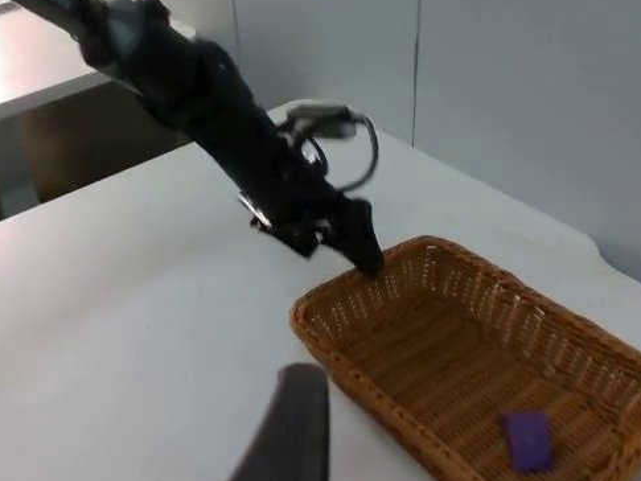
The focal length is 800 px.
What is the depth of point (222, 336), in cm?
78.6
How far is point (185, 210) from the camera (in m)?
0.970
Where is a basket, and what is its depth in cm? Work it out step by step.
Position in the image: (608, 393)
Opposite edges: (322, 284), (633, 476)
Size in pixels = √((633 − 322)² + (476 − 284)²) = 365 px
Actual size ≈ 29.8 cm
Distance from the camera = focal length × actual size ÷ size in pixels = 800 × 29.8 ÷ 365 = 65.3 cm
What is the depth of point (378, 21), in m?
1.039
